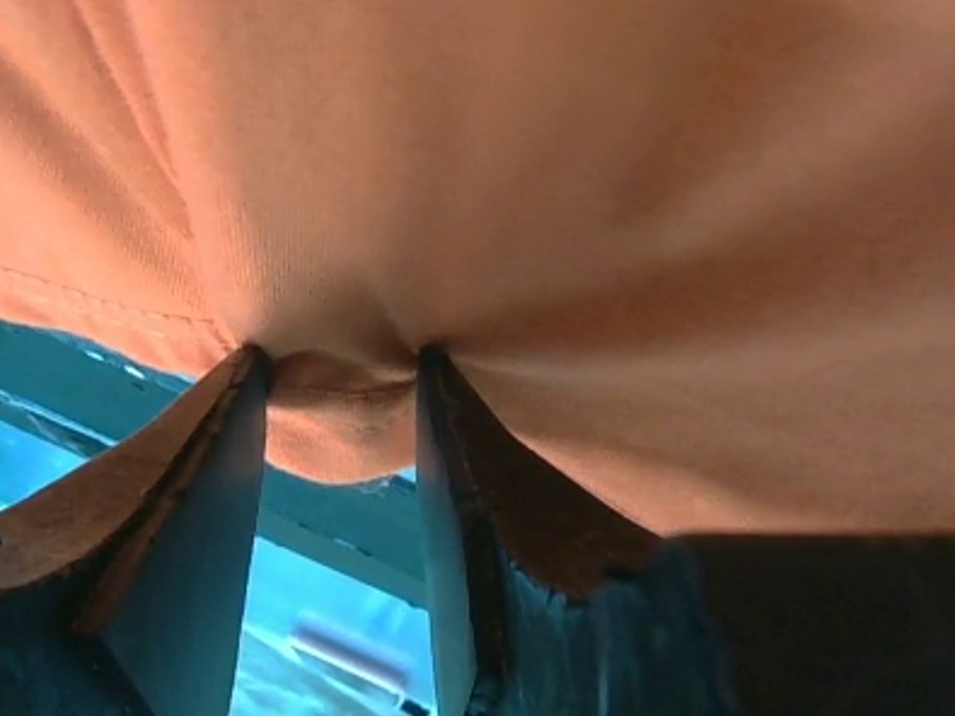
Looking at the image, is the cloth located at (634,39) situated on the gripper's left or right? right
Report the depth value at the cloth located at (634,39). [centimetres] approx. 9.6 cm
